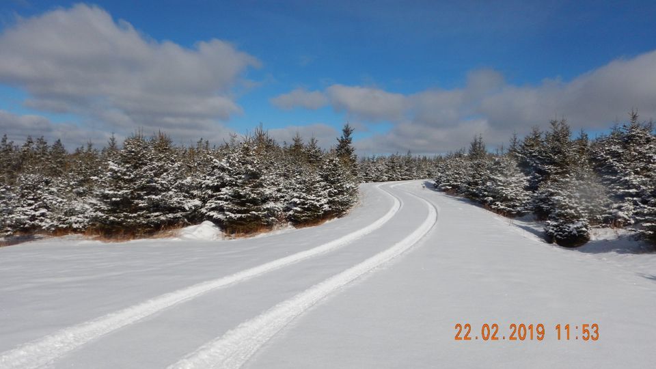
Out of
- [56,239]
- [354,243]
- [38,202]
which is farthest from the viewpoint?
[38,202]

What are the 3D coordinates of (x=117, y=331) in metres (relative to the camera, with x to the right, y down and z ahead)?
(-2.88, 2.01, 4.40)

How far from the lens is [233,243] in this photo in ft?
44.8

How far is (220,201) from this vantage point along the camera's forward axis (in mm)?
19375

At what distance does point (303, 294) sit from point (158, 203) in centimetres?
1719

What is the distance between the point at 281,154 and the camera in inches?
1268

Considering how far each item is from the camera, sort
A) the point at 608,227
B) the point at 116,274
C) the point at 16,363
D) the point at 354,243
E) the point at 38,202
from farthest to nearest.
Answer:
the point at 38,202 → the point at 608,227 → the point at 354,243 → the point at 116,274 → the point at 16,363

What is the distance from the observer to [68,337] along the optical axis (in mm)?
4141

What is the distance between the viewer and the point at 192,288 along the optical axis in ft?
20.0

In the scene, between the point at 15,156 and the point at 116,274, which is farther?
the point at 15,156

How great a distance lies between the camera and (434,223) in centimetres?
1683

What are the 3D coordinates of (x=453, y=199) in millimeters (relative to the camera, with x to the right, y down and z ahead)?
(13351, 1564, 34125)

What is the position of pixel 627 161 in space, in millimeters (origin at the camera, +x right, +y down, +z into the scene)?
(19751, -1509, 21125)

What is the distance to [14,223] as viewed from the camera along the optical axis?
84.5ft

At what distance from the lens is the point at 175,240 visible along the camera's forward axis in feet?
55.3

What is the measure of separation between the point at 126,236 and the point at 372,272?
1810 cm

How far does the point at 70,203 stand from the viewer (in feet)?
79.7

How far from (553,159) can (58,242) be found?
3589 cm

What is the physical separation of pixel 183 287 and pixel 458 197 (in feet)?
119

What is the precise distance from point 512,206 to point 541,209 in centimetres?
300

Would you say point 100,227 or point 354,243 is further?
point 100,227

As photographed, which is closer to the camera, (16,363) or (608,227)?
(16,363)

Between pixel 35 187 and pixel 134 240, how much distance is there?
16.7 metres
